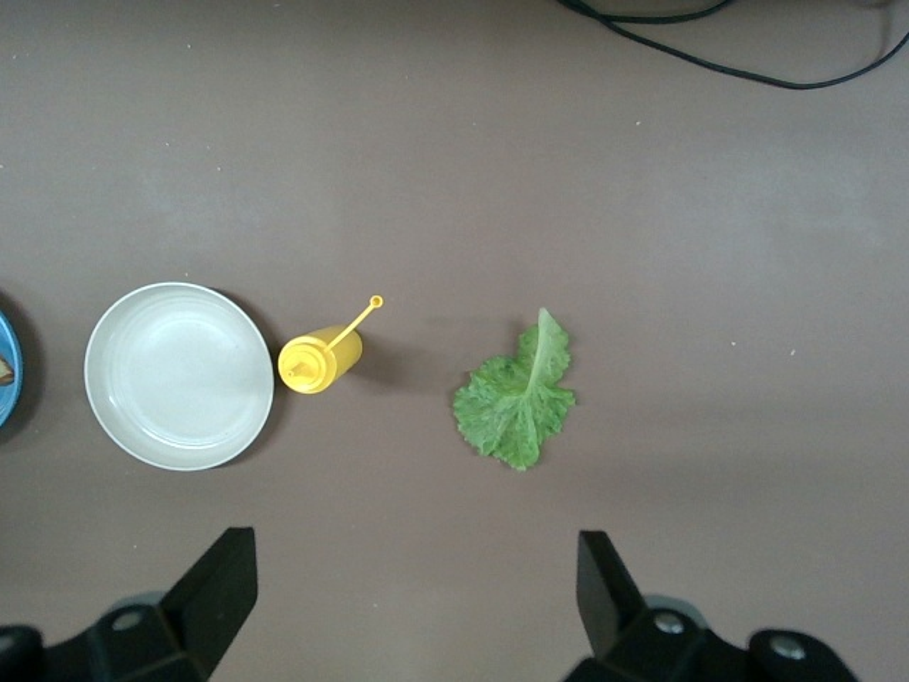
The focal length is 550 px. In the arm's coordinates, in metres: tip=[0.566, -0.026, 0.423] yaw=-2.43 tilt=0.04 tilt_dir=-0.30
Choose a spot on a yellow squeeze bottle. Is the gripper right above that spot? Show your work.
Yellow squeeze bottle: at (314, 358)
Going straight down, the gripper lands at: (451, 365)
Offset right in the picture ≈ -0.104 m
Offset up in the picture ≈ 0.026 m
Picture right, in the arm's axes = (cos(yaw), sin(yaw)) = (cos(-2.43), sin(-2.43)) = (-0.757, -0.653)
Picture up, in the arm's axes = (-sin(yaw), cos(yaw)) = (0.653, -0.757)
Move = offset right × picture right + offset up × picture up = -0.104 × (-0.757, -0.653) + 0.026 × (0.653, -0.757) = (0.096, 0.048) m
Target = tip + move = (0.566, -0.026) + (0.096, 0.048) = (0.662, 0.022) m
Length of the move = √(0.096² + 0.048²) = 0.107 m
Lined up (within 0.02 m)? 0.107 ≥ 0.02, so no
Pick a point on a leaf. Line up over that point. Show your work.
Leaf: at (513, 405)
Going straight down, the gripper lands at: (451, 365)
Offset right in the picture ≈ 0.063 m
Offset up in the picture ≈ -0.040 m
Picture right, in the arm's axes = (cos(yaw), sin(yaw)) = (cos(-2.43), sin(-2.43)) = (-0.757, -0.653)
Picture up, in the arm's axes = (-sin(yaw), cos(yaw)) = (0.653, -0.757)
Move = offset right × picture right + offset up × picture up = 0.063 × (-0.757, -0.653) + (-0.040) × (0.653, -0.757) = (-0.074, -0.011) m
Target = tip + move = (0.566, -0.026) + (-0.074, -0.011) = (0.492, -0.037) m
Length of the move = √((-0.074)² + (-0.011)²) = 0.075 m
Lined up before the move (within 0.02 m)? 0.075 ≥ 0.02, so no
